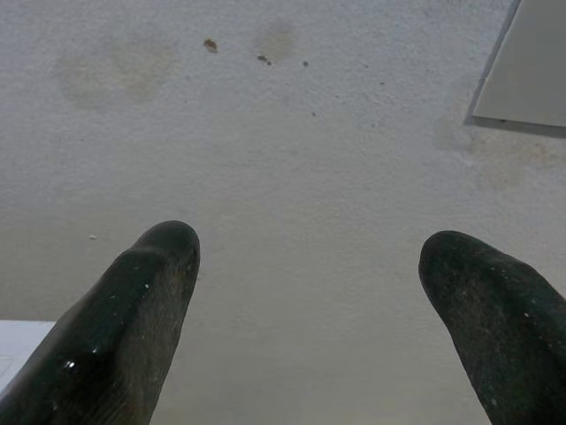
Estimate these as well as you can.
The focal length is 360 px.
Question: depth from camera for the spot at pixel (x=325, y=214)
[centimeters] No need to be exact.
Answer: about 30 centimeters

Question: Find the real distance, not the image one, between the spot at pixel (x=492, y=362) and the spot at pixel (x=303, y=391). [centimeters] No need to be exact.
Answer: about 39 centimeters

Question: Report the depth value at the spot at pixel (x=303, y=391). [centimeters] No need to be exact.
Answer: about 41 centimeters

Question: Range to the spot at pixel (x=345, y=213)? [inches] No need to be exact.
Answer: about 12 inches

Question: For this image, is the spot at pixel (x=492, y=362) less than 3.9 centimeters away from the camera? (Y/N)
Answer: N

